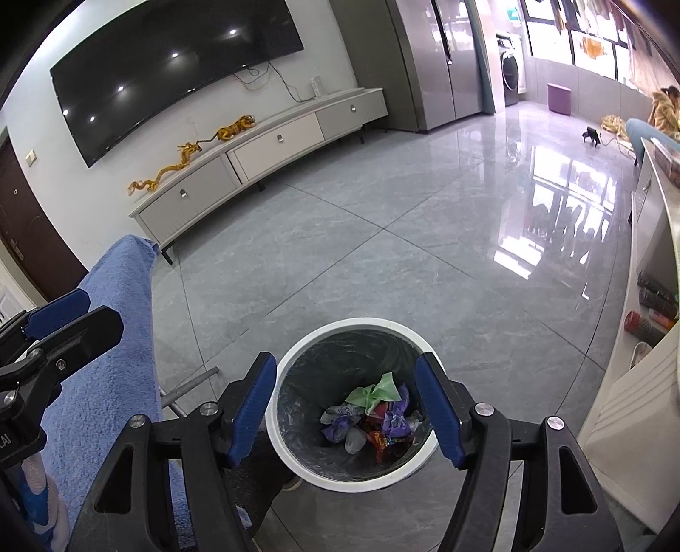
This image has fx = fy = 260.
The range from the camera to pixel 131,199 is forty-five inches.
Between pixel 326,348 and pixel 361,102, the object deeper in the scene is pixel 361,102.
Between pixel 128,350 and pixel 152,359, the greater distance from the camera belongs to pixel 152,359.
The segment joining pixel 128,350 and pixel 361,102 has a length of seventy-three inches.
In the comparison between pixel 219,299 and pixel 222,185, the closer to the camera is pixel 219,299.
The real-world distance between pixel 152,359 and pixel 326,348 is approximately ten inches.
